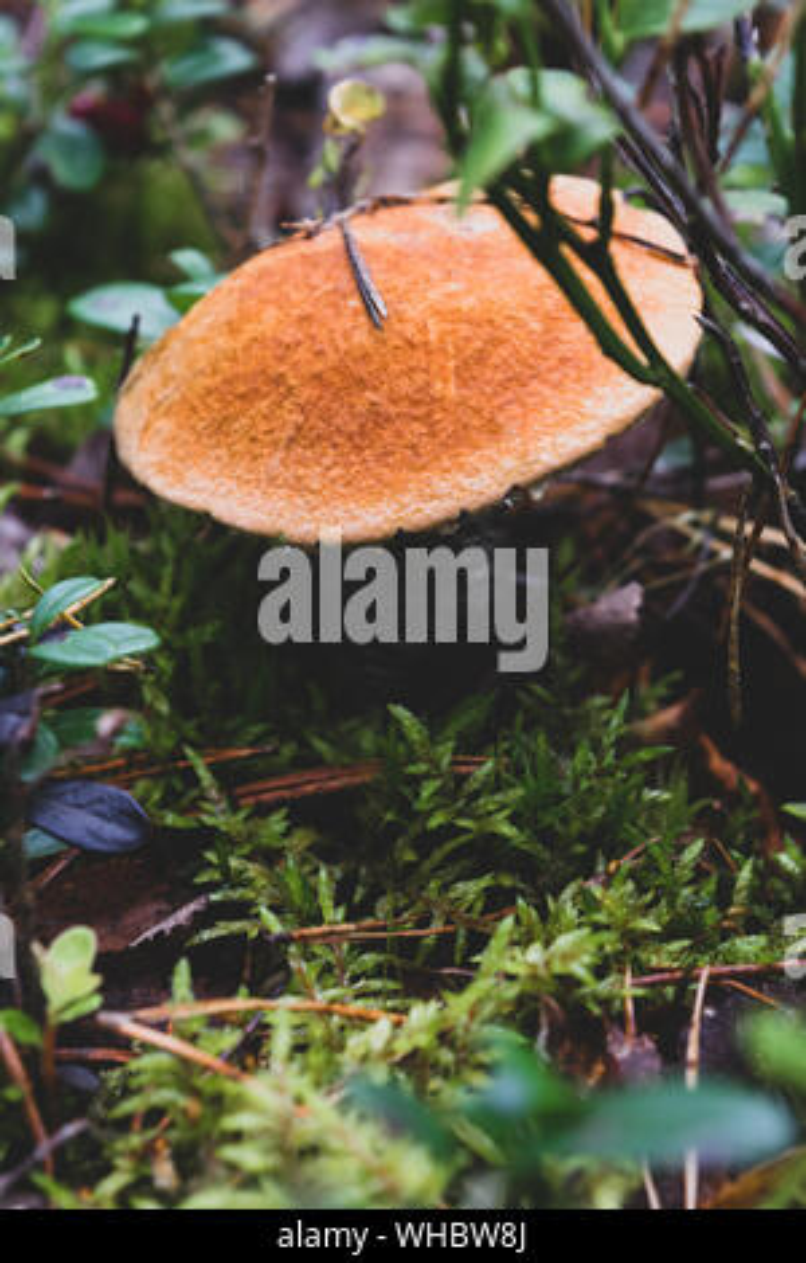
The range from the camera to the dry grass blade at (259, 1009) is 18.9 cm.
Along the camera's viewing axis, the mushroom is 20.5 cm out.
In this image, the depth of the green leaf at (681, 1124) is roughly 12.9 cm.
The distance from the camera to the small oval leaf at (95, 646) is 18.9 cm.
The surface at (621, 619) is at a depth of 25.1 cm.
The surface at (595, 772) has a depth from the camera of 22.5 cm.
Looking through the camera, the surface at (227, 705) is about 24.5 cm away.
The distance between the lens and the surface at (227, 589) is 26.1 cm.
